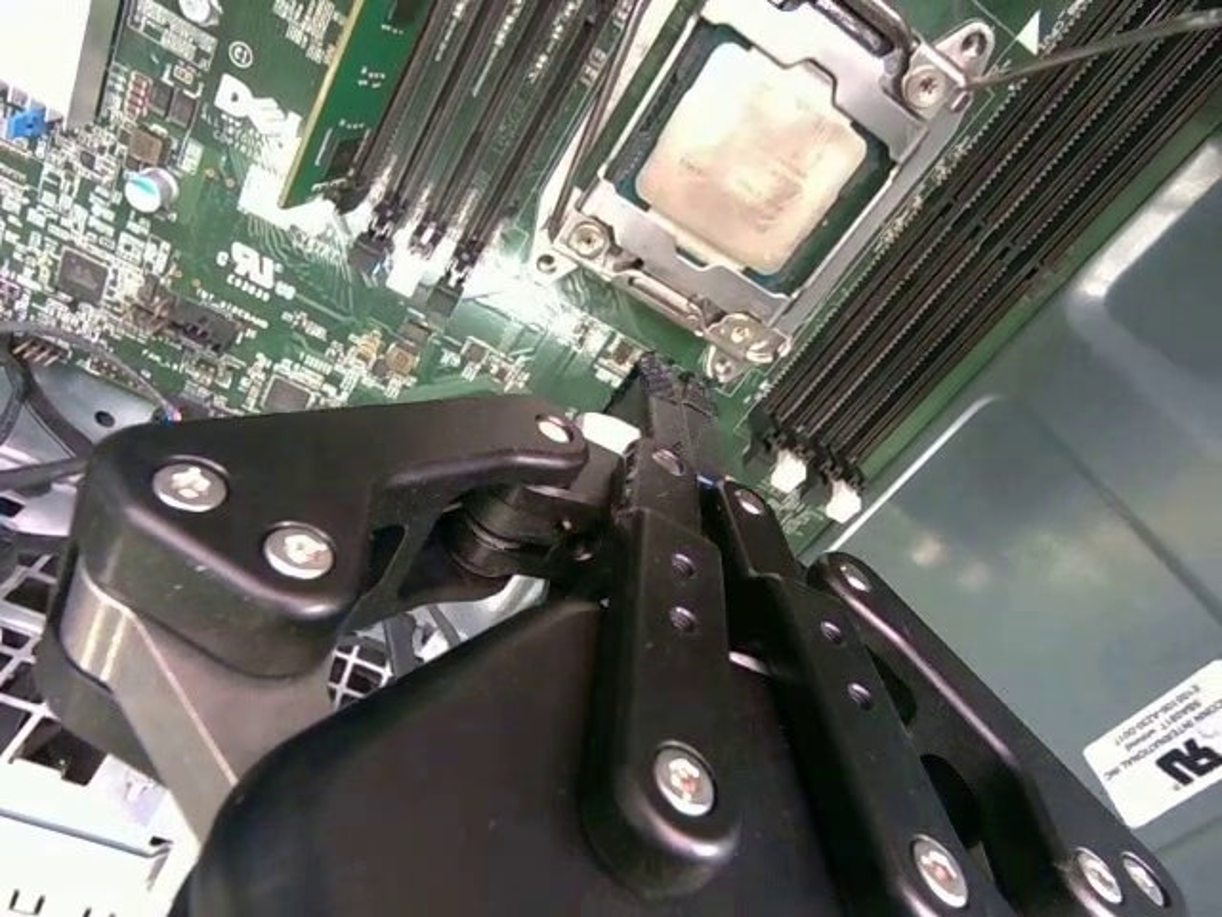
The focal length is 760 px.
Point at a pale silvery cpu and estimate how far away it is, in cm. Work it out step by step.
Pixel: (760, 155)
Edge pixels: (679, 107), (829, 207)
Size in the image = √((829 − 679)² + (207 − 107)²) = 180 px
Real size ≈ 4.3 cm
Depth = focal length × real size / size in the image = 760 × 4.3 / 180 = 18.2 cm
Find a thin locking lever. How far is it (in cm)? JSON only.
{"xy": [1096, 48], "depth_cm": 16.1}
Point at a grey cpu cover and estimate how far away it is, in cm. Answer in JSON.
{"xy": [623, 201], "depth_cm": 17.9}
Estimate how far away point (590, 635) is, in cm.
8.3
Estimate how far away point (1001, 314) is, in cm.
20.0
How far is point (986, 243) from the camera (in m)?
0.191
